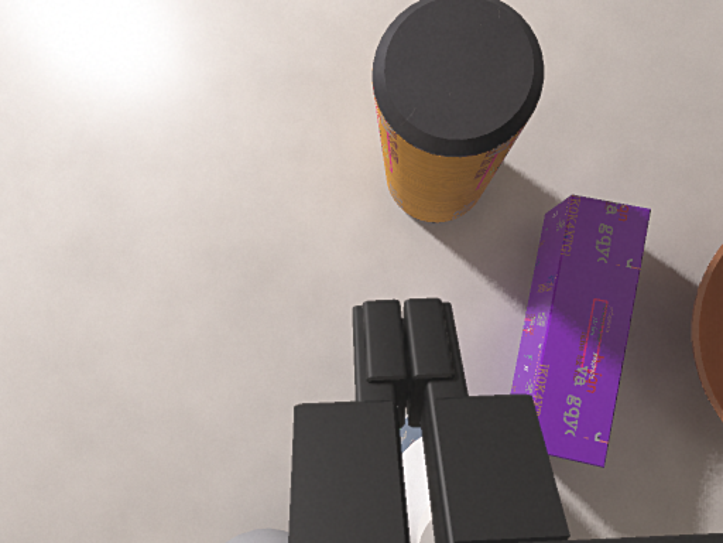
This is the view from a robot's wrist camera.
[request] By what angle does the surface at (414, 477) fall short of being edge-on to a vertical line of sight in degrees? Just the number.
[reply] 24
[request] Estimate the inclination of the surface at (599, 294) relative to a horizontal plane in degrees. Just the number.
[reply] 0
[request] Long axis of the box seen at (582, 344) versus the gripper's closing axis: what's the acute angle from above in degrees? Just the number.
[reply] 76
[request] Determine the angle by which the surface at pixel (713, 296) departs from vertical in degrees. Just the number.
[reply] 41
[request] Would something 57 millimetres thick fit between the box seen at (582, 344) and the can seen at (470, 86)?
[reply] no
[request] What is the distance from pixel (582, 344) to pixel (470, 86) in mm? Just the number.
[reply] 129
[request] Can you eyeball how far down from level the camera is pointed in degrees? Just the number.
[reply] 84
